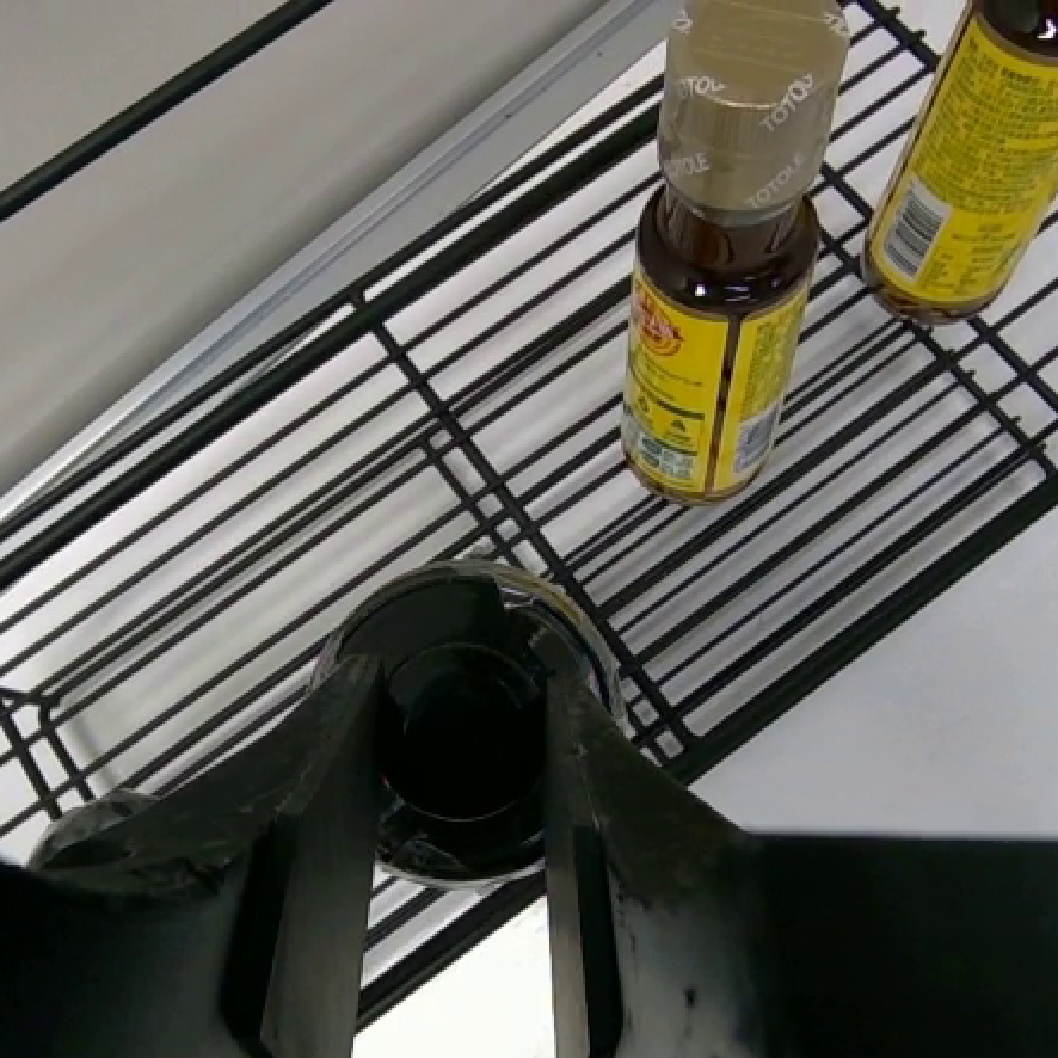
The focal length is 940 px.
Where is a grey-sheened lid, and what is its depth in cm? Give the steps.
Pixel: (753, 65)
Edge pixels: (662, 106), (834, 106)
Span in pixels = 834 − 662 = 172 px
True span ≈ 2.7 cm
Distance = focal length × true span ÷ span in pixels = 940 × 2.7 ÷ 172 = 14.8 cm
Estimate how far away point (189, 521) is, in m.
0.456
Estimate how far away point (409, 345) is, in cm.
46.4
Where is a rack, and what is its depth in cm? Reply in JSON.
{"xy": [132, 626], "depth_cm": 44.3}
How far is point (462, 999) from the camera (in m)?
0.389
